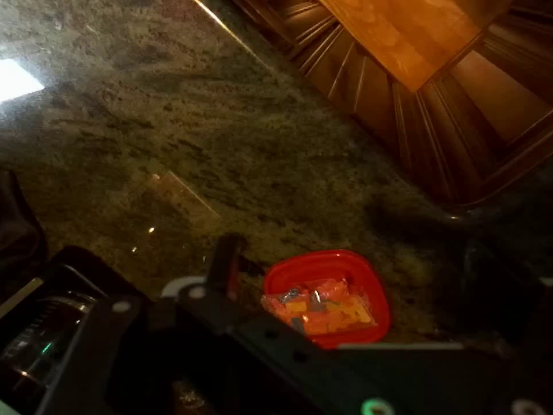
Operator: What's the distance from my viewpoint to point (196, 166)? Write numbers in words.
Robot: fifty-two centimetres
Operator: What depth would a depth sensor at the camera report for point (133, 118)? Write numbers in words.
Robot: fifty-one centimetres
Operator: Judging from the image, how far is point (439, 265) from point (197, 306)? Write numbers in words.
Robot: forty-six centimetres
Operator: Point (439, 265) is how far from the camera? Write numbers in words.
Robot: fifty-two centimetres
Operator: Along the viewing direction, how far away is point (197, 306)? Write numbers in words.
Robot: eleven centimetres
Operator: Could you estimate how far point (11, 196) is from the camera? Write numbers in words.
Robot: sixty centimetres
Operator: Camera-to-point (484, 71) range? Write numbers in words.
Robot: forty-two centimetres
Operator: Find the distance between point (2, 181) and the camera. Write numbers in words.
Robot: sixty centimetres
